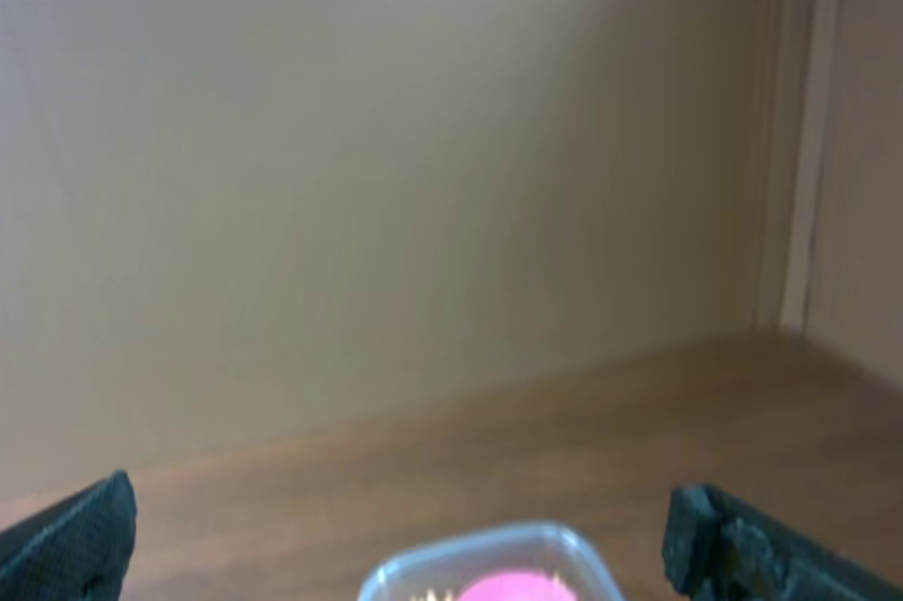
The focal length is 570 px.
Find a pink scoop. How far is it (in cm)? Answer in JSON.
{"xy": [510, 593], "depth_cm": 37.3}
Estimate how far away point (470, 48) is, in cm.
54.7
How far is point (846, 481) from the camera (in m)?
0.475
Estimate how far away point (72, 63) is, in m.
0.503
